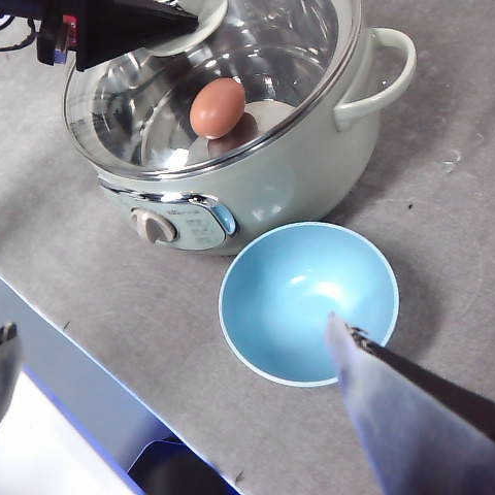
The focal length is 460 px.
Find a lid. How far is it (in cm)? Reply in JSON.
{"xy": [139, 93], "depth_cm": 43.3}
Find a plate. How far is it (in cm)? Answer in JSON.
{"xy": [309, 300], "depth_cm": 36.7}
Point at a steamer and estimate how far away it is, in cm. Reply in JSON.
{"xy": [284, 175], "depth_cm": 32.1}
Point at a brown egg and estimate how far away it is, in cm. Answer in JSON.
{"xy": [217, 106], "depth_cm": 39.2}
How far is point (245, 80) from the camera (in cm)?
45.7
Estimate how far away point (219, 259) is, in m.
0.43
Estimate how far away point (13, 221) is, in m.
0.57
